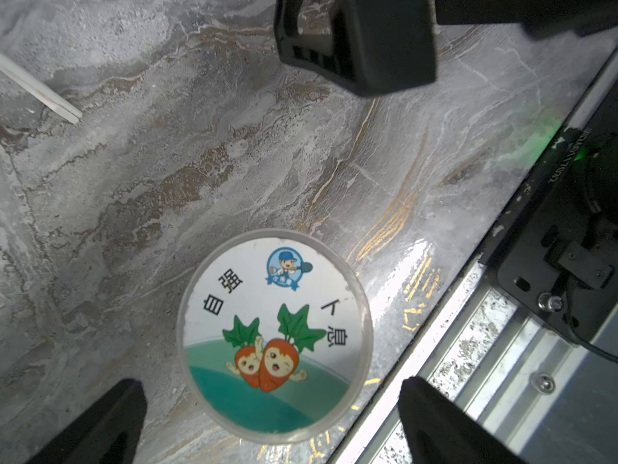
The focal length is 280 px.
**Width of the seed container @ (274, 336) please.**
Approximately 8.2 cm.

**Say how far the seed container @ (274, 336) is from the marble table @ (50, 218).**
Approximately 20.6 cm.

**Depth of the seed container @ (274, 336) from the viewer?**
Approximately 11.7 cm.

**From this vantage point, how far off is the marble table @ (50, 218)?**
Approximately 21.7 cm.

